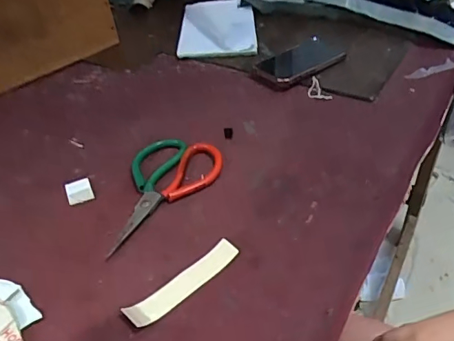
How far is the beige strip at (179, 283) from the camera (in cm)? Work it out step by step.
Edge pixels: (129, 321), (235, 247)
True span ~ 12.2 cm
Apparent span = sqrt((235 - 129)**2 + (321 - 247)**2) = 129 px
Focal length ~ 470 px
Distance = focal length * true span / apparent span = 470 * 12.2 / 129 = 44.4 cm
